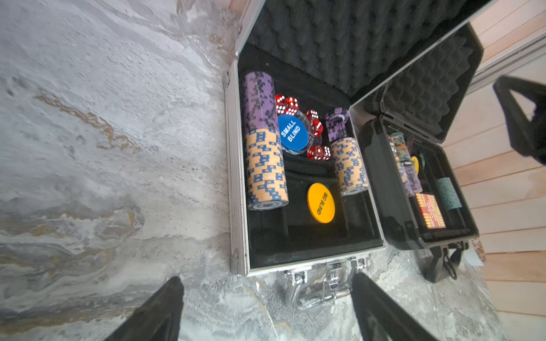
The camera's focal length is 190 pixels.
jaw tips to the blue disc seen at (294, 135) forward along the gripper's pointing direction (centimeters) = 16.5
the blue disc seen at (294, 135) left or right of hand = right
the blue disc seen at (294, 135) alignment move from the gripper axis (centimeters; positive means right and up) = (3.2, 2.2)
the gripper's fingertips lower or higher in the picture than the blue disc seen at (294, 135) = lower
